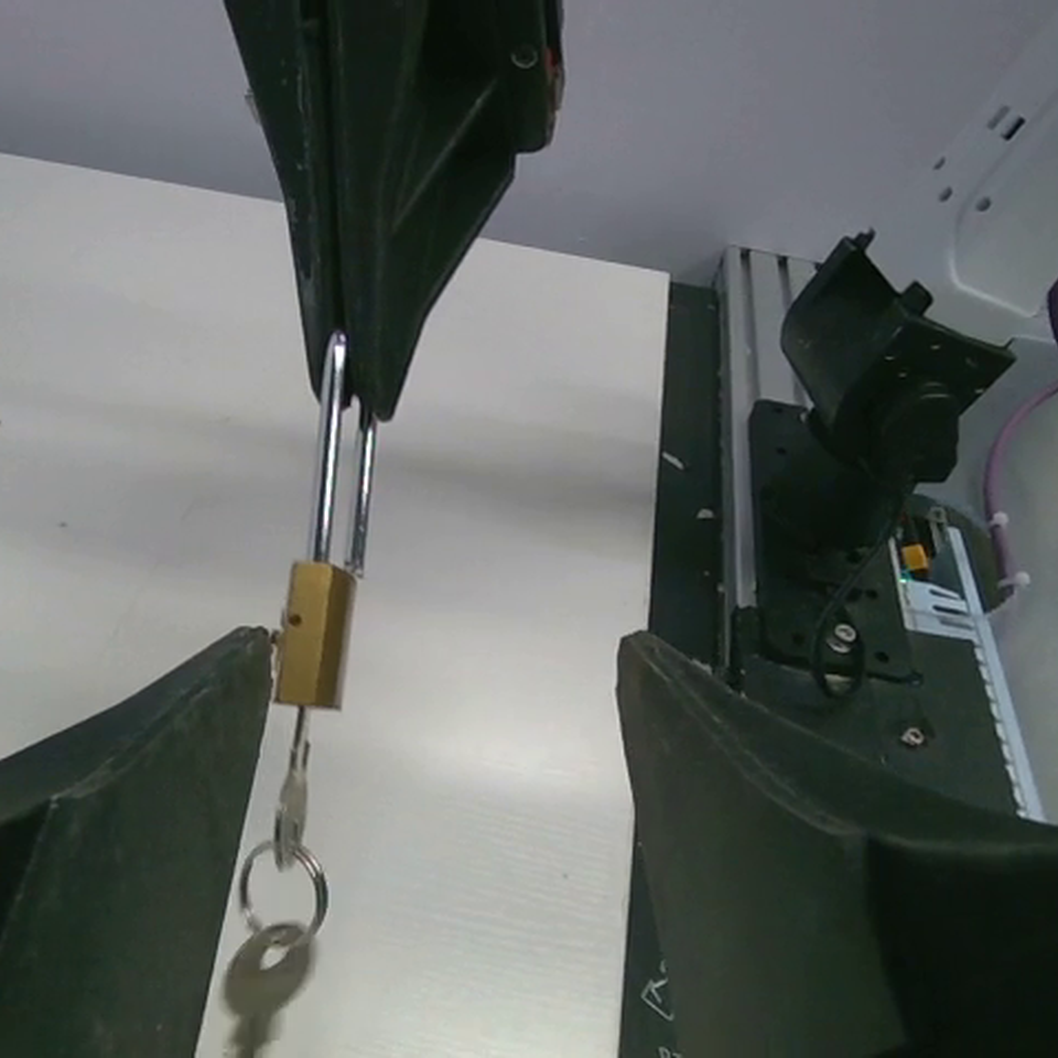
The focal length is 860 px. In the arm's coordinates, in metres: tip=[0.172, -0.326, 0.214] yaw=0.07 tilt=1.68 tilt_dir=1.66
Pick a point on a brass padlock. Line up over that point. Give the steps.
Brass padlock: pixel (320, 589)
Where the gripper would land: (394, 1022)
Error right in the picture ≈ -0.021 m
Error up in the picture ≈ 0.010 m
Picture right, in the arm's axes = (cos(yaw), sin(yaw)) = (cos(0.07), sin(0.07)) = (0.998, 0.070)
Picture up, in the arm's axes = (-sin(yaw), cos(yaw)) = (-0.070, 0.998)
Move = error right × picture right + error up × picture up = -0.021 × (0.998, 0.070) + 0.010 × (-0.070, 0.998) = (-0.022, 0.009) m
Target = tip + move = (0.172, -0.326) + (-0.022, 0.009) = (0.150, -0.317) m
Distance to move = √((-0.022)² + 0.009²) = 0.024 m
Lined up to begin with (within 0.02 m)? 0.024 ≥ 0.02, so no
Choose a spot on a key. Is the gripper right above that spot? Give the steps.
Key: pixel (258, 990)
Where the gripper would land: (394, 1022)
Error right in the picture ≈ -0.047 m
Error up in the picture ≈ 0.008 m
Picture right, in the arm's axes = (cos(yaw), sin(yaw)) = (cos(0.07), sin(0.07)) = (0.998, 0.070)
Picture up, in the arm's axes = (-sin(yaw), cos(yaw)) = (-0.070, 0.998)
Move = error right × picture right + error up × picture up = -0.047 × (0.998, 0.070) + 0.008 × (-0.070, 0.998) = (-0.047, 0.005) m
Target = tip + move = (0.172, -0.326) + (-0.047, 0.005) = (0.125, -0.321) m
Distance to move = √((-0.047)² + 0.005²) = 0.047 m
Lined up (within 0.02 m)? 0.047 ≥ 0.02, so no
